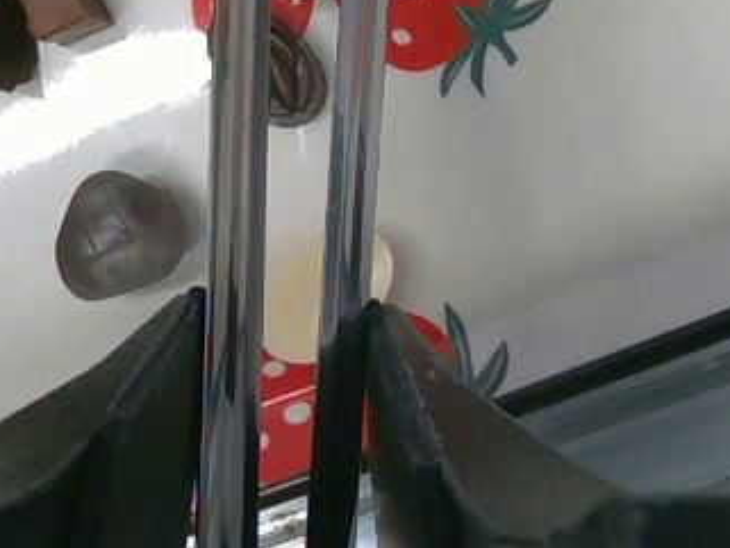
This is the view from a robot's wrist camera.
Prompt: Relative to the camera, is the point at [405, 517] farther off than the point at [667, 233]?
Response: No

Prompt: Quick one: depth of the point at [294, 51]?
Response: 22.2cm

Prompt: Give the 3D distance separating the point at [57, 542] and the point at [667, 233].
Response: 19.7cm

Prompt: Give me the range from the camera to the point at [308, 301].
Response: 22.7cm

Prompt: I'd like to know the distance between the point at [405, 517] and the point at [294, 51].
Response: 15.6cm

Prompt: Next, the distance between the point at [103, 162] and the point at [442, 292].
Response: 9.8cm

